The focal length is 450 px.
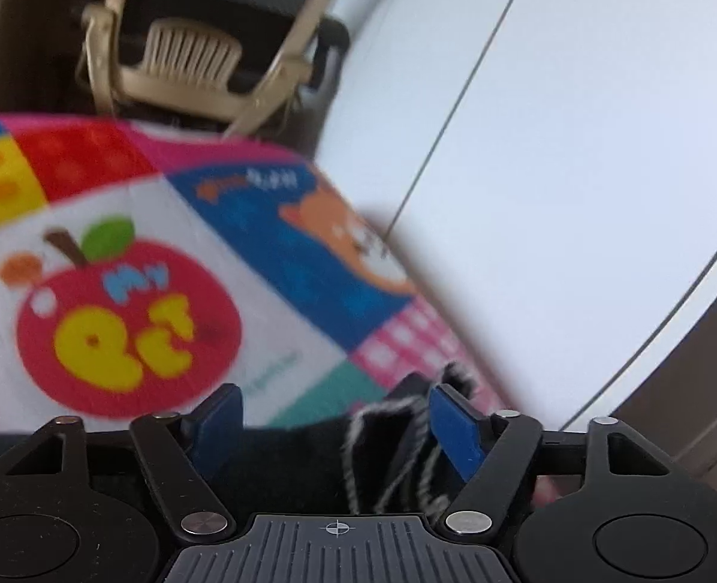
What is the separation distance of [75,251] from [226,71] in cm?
70.7

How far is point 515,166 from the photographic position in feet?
1.396

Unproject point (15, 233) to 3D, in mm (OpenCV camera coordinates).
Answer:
(-205, -35, 213)

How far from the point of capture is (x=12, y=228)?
214 mm

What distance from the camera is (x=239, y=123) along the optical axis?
0.831 m

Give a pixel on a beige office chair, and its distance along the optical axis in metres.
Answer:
(190,56), 0.757 metres

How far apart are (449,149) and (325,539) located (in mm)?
528

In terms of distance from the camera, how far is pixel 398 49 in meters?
0.678

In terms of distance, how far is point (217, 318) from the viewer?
24.9cm

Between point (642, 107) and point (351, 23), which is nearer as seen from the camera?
point (642, 107)

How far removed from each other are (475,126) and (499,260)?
0.167m

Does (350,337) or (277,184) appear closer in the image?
(350,337)

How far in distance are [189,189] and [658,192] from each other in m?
0.354

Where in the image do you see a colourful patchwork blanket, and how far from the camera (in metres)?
(95,307), 0.213 metres

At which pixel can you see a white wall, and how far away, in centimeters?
(574,128), 35.8 centimeters

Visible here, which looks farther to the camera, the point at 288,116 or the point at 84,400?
the point at 288,116

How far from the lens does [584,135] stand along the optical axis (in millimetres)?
347

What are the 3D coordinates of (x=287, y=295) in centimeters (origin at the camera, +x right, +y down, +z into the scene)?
(-4.5, 0.3, 28.8)

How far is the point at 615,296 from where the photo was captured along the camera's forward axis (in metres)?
0.309

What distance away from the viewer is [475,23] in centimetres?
49.8
